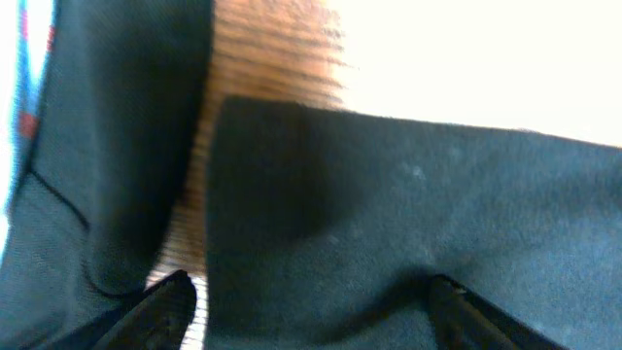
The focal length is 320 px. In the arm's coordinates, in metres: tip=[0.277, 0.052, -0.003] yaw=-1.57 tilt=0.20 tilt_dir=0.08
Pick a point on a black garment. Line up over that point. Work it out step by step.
Black garment: pixel (102, 181)
Spot straight below the gripper: (309, 280)
Error right in the image ≈ -0.055 m
Error up in the image ≈ 0.033 m
Image right, in the arm's axes = (cos(yaw), sin(yaw)) = (cos(-1.57), sin(-1.57)) = (0.001, -1.000)
Image up, in the arm's axes = (-sin(yaw), cos(yaw)) = (1.000, 0.001)
Move = error right × image right + error up × image up = -0.055 × (0.001, -1.000) + 0.033 × (1.000, 0.001) = (0.033, 0.055) m
New position = tip + move = (0.277, 0.052) + (0.033, 0.055) = (0.310, 0.107) m
Length of the move = √(0.033² + 0.055²) = 0.064 m
Lined up already (within 0.02 m)? 0.064 ≥ 0.02, so no
